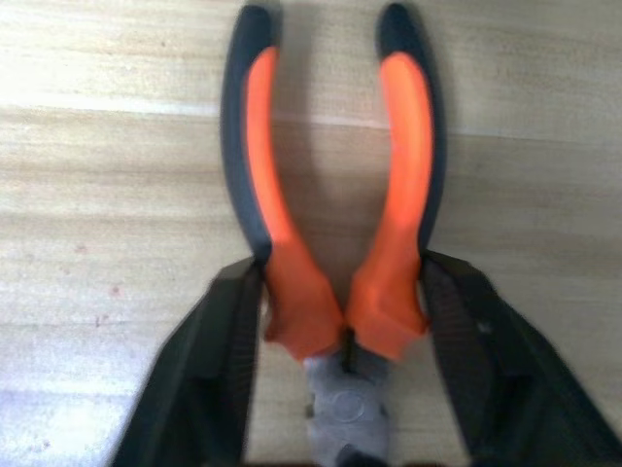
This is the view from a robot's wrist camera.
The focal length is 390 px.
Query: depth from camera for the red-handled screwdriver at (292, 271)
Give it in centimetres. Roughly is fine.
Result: The camera can't see the red-handled screwdriver from here.
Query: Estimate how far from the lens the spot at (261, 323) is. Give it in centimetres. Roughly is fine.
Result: Looks like 10 cm.
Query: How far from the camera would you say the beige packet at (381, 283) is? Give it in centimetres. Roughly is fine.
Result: This image doesn't seem to have a beige packet in it.
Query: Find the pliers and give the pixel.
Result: (394, 214)
